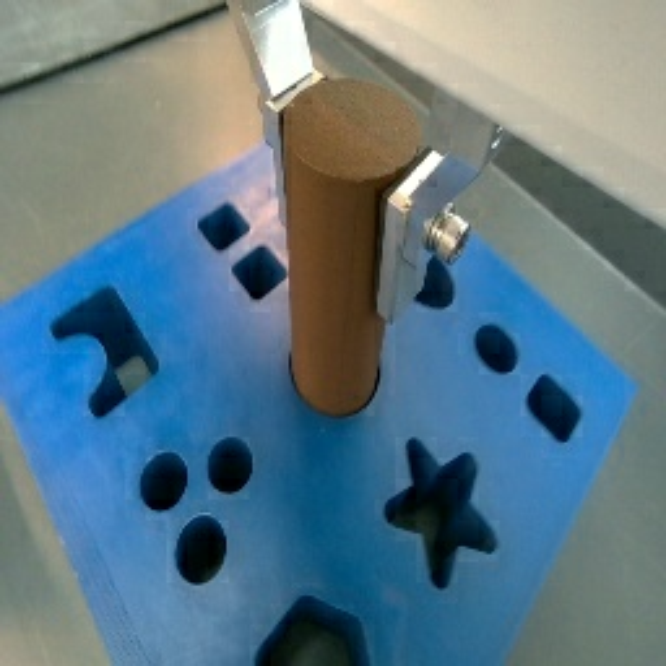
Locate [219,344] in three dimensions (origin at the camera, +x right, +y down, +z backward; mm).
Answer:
(-50, 4, -193)

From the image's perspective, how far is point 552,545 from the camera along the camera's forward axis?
0.165 metres

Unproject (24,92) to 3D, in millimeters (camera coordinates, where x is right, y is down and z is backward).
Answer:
(-260, -156, -348)

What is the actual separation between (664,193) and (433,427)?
0.427 feet

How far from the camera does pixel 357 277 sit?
0.122 m

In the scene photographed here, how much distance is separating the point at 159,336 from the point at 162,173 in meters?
0.167

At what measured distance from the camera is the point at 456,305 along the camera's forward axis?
0.216 meters

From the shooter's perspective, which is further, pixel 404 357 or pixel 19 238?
pixel 19 238

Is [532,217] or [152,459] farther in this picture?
[532,217]

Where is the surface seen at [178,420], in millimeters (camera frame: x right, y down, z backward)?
(-64, 28, -175)

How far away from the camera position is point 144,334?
19.2 cm

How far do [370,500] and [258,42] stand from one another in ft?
0.430

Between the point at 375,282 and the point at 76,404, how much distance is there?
0.137 m

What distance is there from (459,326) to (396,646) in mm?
117

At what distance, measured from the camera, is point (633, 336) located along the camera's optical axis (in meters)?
0.283

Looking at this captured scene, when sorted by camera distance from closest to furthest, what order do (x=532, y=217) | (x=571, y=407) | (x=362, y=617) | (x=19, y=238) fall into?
(x=362, y=617), (x=571, y=407), (x=19, y=238), (x=532, y=217)

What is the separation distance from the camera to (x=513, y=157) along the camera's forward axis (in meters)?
0.342

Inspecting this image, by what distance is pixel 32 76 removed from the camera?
354 mm

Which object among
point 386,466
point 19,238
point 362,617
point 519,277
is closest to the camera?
point 362,617

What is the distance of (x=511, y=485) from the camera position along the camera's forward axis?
17.4 centimetres

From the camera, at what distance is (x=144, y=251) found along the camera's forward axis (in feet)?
0.703

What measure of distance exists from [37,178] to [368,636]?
33.0cm

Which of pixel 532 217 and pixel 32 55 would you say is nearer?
pixel 532 217
